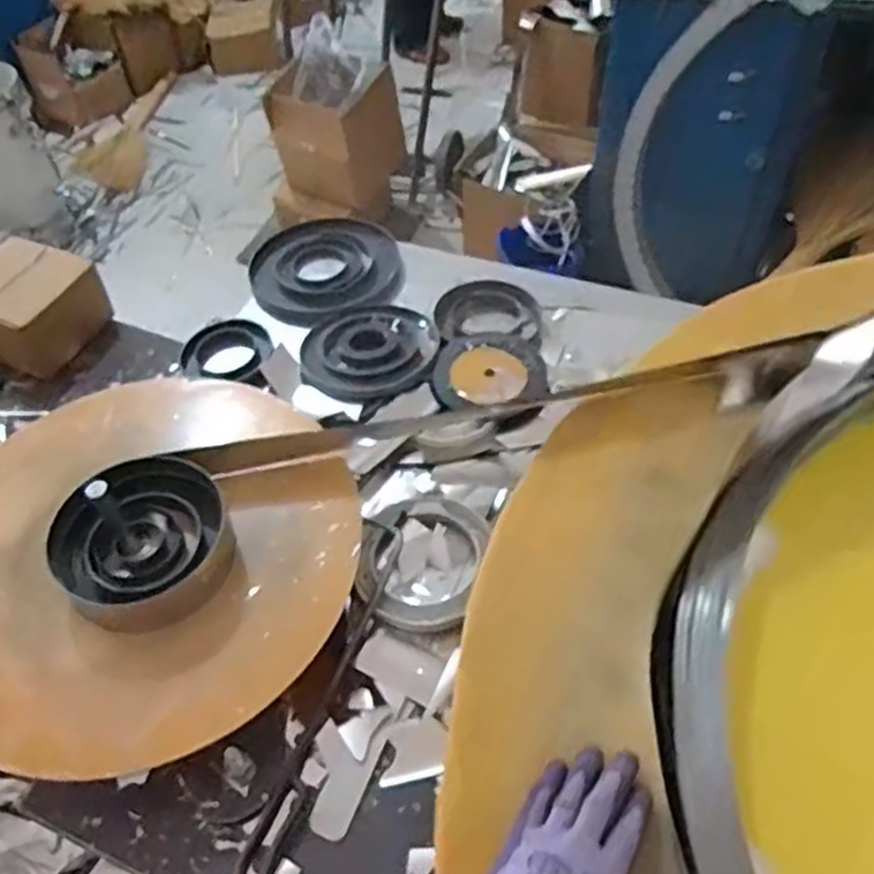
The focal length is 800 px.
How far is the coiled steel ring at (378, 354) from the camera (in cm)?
90.1
